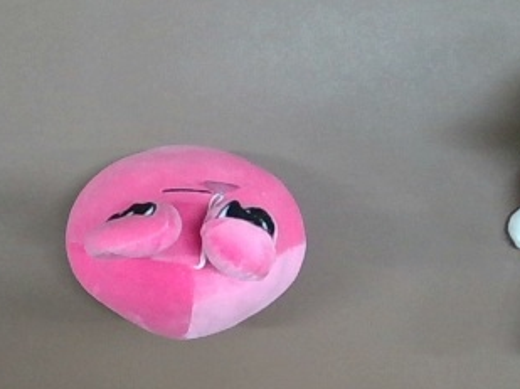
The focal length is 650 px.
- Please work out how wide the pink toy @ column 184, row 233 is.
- 0.190 metres
